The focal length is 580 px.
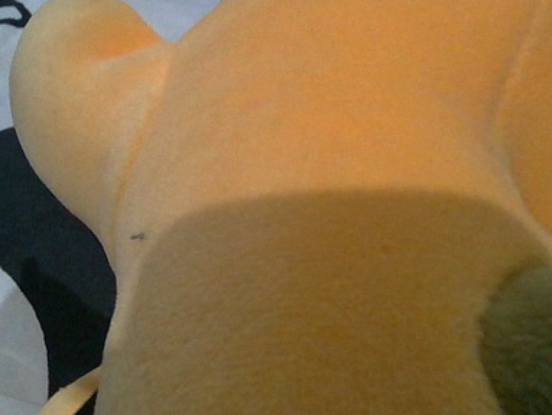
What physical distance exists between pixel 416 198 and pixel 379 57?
2.7 cm

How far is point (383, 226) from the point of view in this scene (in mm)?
65

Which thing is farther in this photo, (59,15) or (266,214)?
(59,15)

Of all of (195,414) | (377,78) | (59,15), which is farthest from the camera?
(59,15)

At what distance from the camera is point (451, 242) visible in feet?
0.213

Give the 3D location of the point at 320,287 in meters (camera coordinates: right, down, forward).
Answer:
(0.005, 0.009, 0.063)

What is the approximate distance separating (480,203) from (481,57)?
3.6 cm

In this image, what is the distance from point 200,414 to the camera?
0.198 ft

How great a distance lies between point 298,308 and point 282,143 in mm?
22

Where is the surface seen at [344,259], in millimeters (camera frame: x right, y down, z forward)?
(8, 6, 64)

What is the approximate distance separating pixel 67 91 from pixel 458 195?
9.0 cm

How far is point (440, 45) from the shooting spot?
0.091 m

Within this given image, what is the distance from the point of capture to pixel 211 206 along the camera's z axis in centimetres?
7.2

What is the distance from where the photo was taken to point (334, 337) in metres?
0.061

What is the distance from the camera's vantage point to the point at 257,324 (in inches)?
2.47

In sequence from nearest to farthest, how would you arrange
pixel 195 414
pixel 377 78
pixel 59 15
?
pixel 195 414, pixel 377 78, pixel 59 15

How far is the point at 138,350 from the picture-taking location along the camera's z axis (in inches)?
2.72

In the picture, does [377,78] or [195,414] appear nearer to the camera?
[195,414]

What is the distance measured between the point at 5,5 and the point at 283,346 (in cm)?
27.4

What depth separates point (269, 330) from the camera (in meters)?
0.062

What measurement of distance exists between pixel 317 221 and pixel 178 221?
0.75 inches

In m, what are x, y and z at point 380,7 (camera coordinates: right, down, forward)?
(0.017, -0.032, 0.092)

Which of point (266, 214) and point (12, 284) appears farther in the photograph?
point (12, 284)
